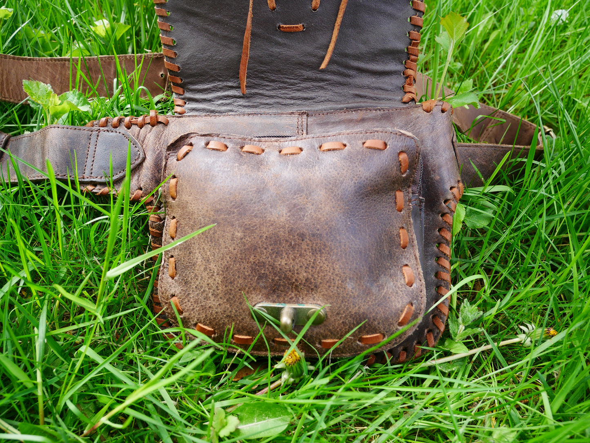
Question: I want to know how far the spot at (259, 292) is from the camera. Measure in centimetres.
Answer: 27.4 centimetres

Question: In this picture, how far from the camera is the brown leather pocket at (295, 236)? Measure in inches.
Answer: 10.7 inches

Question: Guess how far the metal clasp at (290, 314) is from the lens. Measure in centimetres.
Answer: 26.7 centimetres

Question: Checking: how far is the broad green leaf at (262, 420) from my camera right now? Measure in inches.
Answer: 10.3 inches

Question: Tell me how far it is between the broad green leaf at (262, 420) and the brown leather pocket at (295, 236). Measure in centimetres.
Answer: 9.7 centimetres

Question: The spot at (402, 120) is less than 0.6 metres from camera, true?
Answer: Yes

